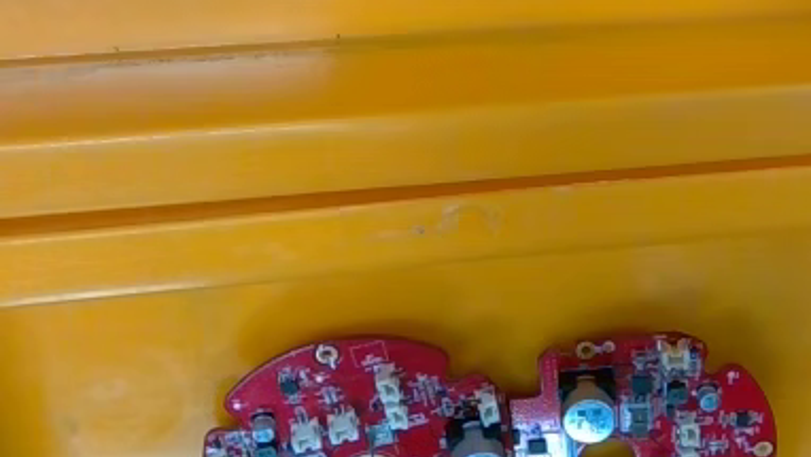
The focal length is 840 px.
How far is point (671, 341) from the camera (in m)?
0.252
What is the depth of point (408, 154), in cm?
16.4
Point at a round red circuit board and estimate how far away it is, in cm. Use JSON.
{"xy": [319, 421], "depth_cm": 24.3}
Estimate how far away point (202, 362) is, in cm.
24.6
